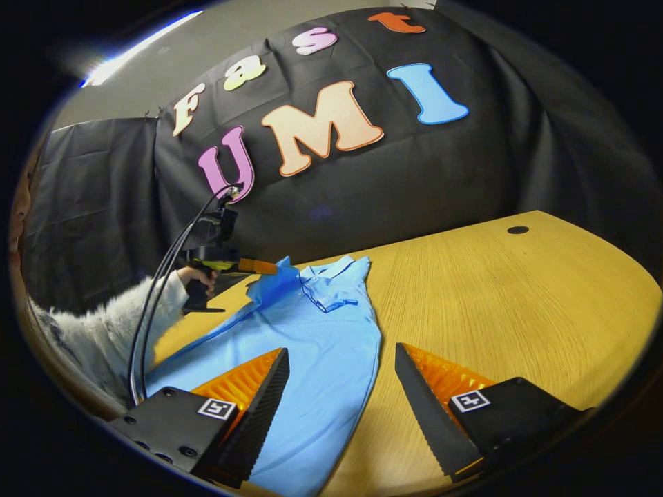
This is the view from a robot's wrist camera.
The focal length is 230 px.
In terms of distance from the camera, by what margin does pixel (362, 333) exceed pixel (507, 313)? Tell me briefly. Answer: Approximately 8.6cm.
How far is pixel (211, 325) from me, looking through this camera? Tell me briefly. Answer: Around 44.6cm.
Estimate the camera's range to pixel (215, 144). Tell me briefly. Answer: Looks like 72.3cm.
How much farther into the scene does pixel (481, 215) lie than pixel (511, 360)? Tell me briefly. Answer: I'd say 43.3cm.
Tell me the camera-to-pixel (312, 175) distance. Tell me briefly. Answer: The depth is 68.8cm.
